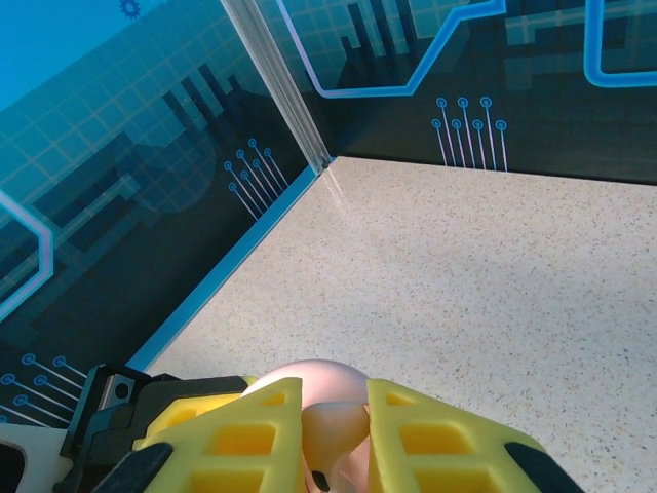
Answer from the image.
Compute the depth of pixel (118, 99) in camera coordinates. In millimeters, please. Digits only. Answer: 632
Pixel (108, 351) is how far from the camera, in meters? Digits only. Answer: 0.709
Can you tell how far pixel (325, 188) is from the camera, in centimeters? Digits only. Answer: 84.0
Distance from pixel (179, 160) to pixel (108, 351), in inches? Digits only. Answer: 14.3
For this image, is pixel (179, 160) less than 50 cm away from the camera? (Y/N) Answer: N.
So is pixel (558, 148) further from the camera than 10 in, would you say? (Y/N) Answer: Y.
